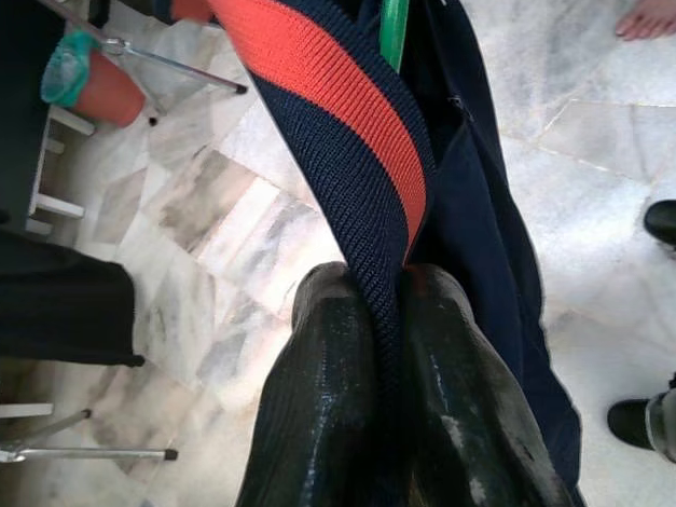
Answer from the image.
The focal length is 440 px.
range to point column 581, row 142 (metres): 0.77
distance point column 387, row 22 to point column 583, row 68 (metres): 0.91
point column 529, row 122/point column 169, row 311 farther from lens: point column 169, row 311
Euclidean point column 169, row 311–point column 576, row 162 (metres): 1.05
point column 576, row 162 distance to camera (metres): 0.77
line length point column 390, row 194 to point column 581, row 142 (metres): 0.84
viewer distance to point column 387, row 22 (metres): 0.08
point column 583, row 68 distance from viewpoint (metres): 0.80
